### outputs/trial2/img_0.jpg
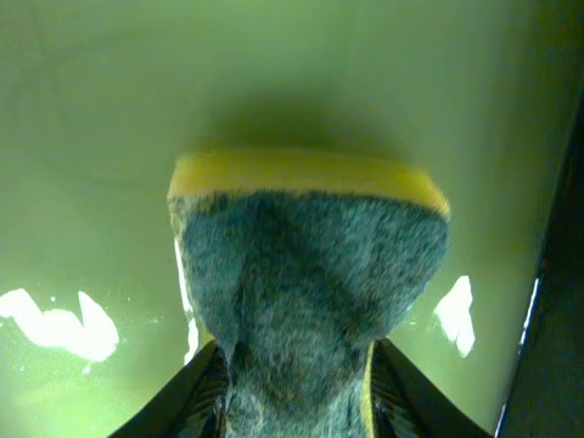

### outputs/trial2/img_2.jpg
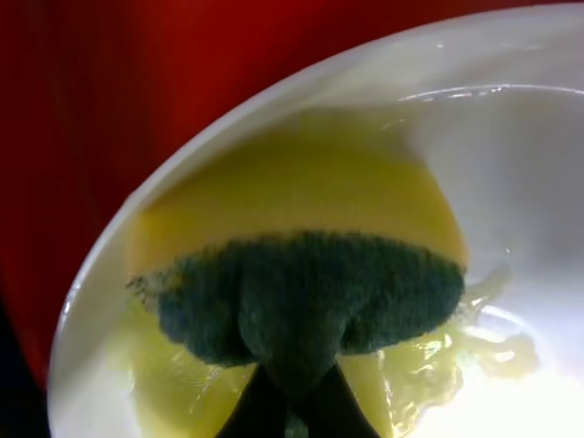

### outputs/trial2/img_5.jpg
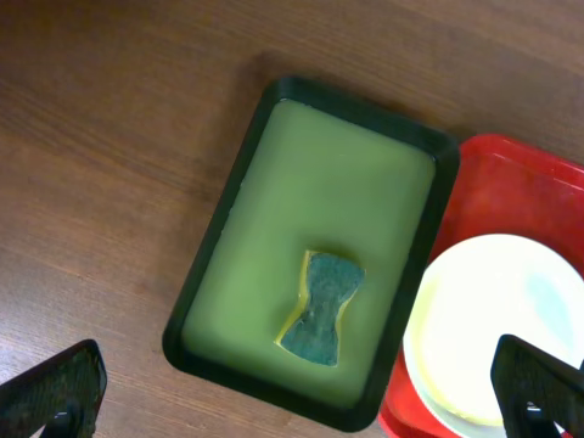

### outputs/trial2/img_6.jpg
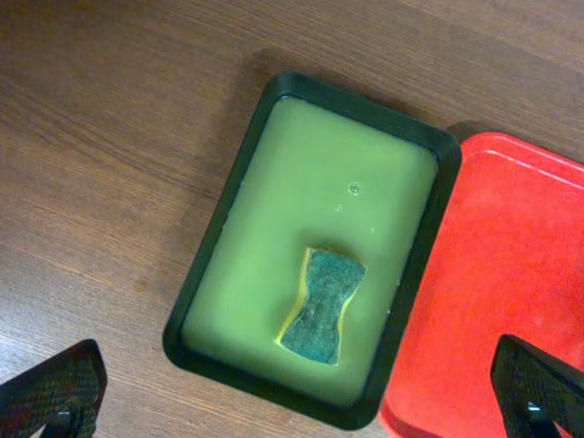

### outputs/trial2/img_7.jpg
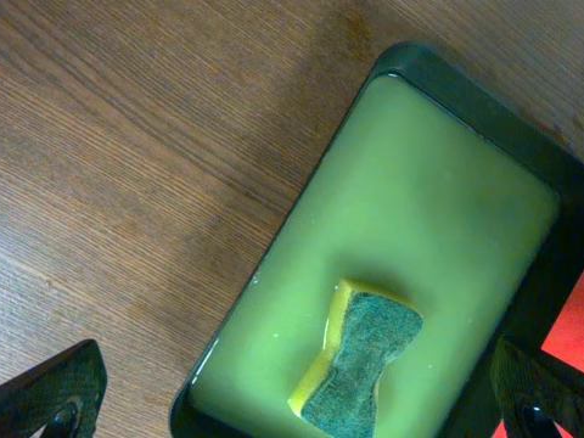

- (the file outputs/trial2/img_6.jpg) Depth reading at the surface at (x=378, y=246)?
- 37.0 cm
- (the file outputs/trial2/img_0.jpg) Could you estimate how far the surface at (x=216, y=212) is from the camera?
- 7.7 cm
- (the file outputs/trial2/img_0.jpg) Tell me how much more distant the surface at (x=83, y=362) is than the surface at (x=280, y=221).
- 3.5 cm
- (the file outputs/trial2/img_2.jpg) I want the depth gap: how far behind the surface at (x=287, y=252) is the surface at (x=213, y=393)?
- 2.6 cm
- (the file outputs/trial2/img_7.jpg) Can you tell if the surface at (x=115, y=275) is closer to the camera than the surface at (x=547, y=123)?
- yep
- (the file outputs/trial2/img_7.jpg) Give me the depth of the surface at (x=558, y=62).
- 29.1 cm
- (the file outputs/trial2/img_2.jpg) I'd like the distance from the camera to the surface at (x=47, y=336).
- 8.7 cm
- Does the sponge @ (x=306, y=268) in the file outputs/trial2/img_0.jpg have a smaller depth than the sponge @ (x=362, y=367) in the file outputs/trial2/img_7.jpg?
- yep
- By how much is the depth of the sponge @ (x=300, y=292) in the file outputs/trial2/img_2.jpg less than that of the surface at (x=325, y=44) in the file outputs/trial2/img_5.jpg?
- 33.3 cm
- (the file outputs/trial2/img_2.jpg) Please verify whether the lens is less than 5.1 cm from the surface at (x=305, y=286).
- nope
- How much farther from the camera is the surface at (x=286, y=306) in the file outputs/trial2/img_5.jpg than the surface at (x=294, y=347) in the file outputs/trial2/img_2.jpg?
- 28.8 cm
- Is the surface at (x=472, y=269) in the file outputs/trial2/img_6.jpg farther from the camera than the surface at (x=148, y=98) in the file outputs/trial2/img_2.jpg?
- yep
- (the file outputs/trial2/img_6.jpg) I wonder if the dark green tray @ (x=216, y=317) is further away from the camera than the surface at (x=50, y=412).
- yep
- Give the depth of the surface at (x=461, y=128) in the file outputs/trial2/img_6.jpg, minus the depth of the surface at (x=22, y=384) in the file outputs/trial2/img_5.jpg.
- 32.4 cm
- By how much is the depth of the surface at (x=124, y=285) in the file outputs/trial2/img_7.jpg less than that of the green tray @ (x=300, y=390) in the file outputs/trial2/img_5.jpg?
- 10.1 cm
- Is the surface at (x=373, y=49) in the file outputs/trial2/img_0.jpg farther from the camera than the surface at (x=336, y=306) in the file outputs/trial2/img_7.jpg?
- nope
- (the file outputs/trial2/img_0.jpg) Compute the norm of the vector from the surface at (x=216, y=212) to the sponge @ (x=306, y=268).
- 2.1 cm
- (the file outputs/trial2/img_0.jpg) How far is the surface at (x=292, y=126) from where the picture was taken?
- 8.8 cm
